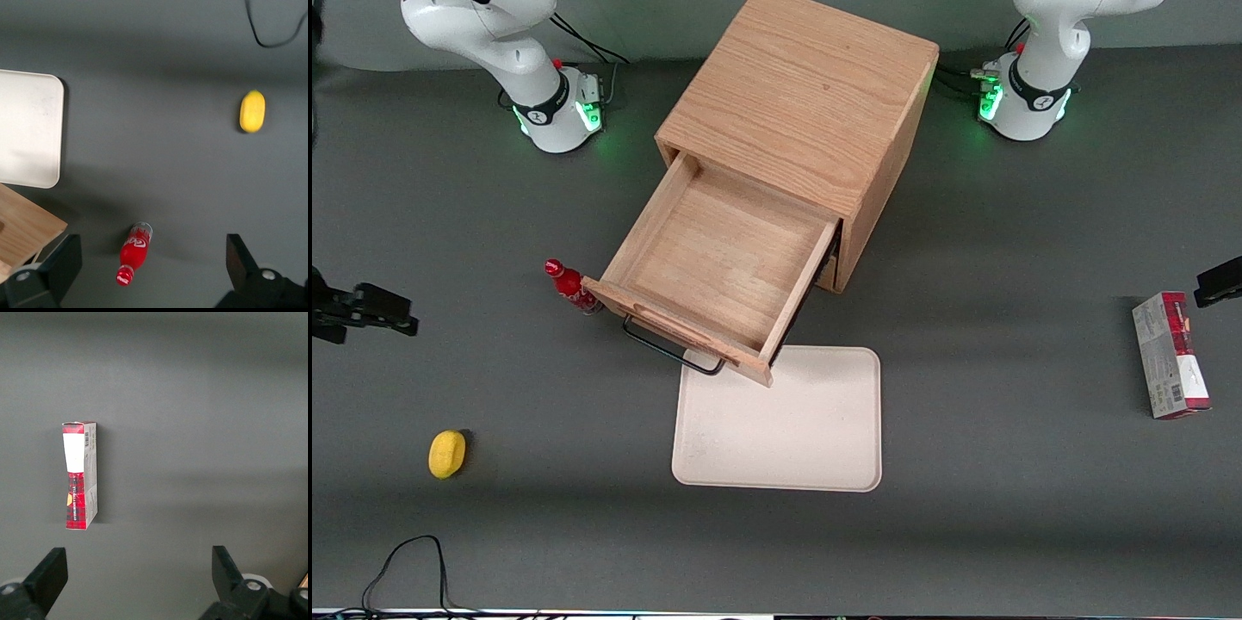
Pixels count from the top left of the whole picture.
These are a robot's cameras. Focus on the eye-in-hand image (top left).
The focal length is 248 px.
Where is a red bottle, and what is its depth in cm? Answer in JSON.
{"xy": [133, 253], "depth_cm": 47.6}
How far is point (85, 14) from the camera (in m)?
0.55
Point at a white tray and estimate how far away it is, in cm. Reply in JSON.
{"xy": [3, 123], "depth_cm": 58.8}
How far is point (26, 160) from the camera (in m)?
0.60
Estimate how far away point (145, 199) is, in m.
0.60
